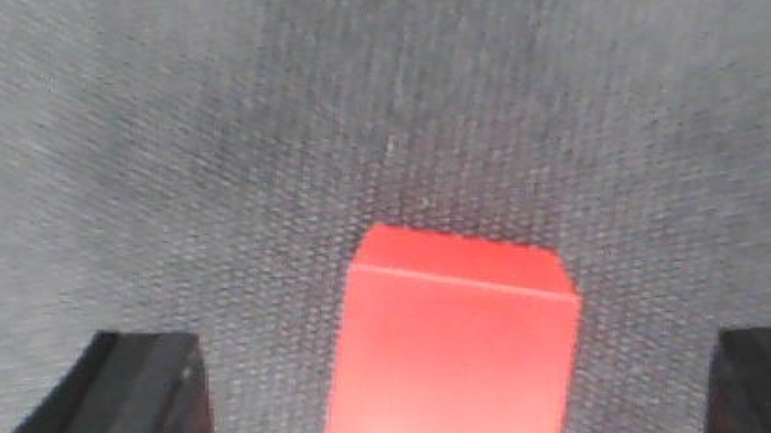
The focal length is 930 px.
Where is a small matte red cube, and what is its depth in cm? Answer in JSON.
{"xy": [456, 347], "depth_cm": 13.3}
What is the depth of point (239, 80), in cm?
16.4
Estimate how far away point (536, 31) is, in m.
0.16
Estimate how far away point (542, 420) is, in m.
0.13
